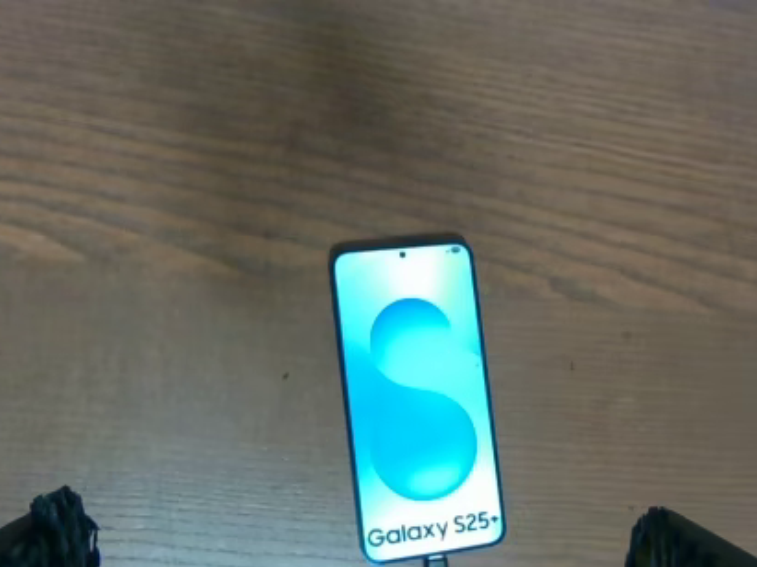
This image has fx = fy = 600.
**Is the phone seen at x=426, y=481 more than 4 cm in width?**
yep

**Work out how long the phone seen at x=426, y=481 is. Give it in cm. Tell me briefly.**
At full length, the phone seen at x=426, y=481 measures close to 16 cm.

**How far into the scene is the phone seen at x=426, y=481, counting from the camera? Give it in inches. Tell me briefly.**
The camera is separated from the phone seen at x=426, y=481 by 12 in.

